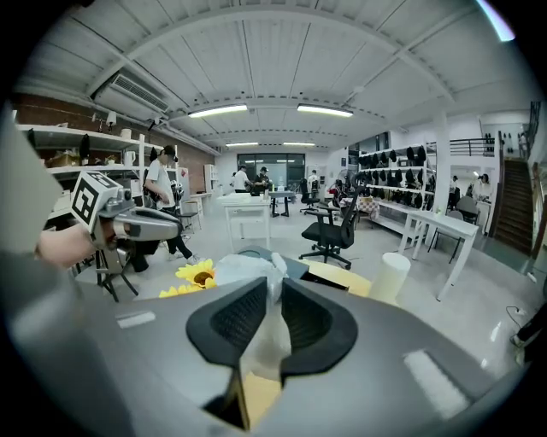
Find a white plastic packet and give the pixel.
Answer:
(267,342)

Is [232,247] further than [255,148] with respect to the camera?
No

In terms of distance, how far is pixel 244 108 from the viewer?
2.022 m

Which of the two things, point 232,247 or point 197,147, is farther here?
point 197,147

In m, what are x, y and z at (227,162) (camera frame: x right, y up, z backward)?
(-2.041, 2.193, -5.049)

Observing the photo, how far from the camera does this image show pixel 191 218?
257.9 centimetres

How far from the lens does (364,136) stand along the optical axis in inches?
145.51

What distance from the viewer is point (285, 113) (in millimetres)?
2833

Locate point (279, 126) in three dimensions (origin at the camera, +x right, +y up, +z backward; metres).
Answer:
(0.089, 2.776, -3.625)

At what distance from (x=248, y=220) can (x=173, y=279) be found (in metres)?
1.175

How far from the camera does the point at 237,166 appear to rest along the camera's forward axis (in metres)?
5.103

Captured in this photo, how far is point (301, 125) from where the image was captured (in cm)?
350.0

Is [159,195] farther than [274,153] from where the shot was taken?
No

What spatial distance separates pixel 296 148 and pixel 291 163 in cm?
64.0

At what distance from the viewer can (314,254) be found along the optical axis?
5.174ft

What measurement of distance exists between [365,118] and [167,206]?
14.220ft

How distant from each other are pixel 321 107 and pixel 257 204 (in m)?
2.280

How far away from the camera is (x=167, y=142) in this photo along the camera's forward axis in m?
2.600
